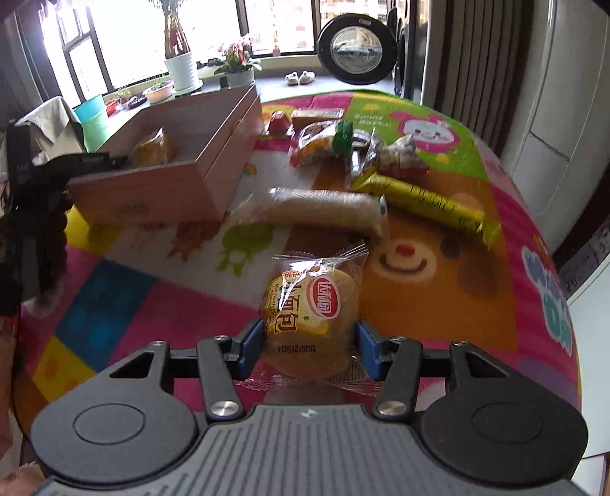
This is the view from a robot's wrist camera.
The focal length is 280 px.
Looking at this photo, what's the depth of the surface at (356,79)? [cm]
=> approximately 155.3 cm
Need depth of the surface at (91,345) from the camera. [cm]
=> approximately 18.3 cm
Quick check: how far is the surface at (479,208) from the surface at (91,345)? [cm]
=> approximately 38.4 cm
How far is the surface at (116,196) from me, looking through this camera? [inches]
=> approximately 9.4 in
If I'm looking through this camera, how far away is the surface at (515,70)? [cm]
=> approximately 54.2 cm
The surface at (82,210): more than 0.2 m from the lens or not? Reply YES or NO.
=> YES
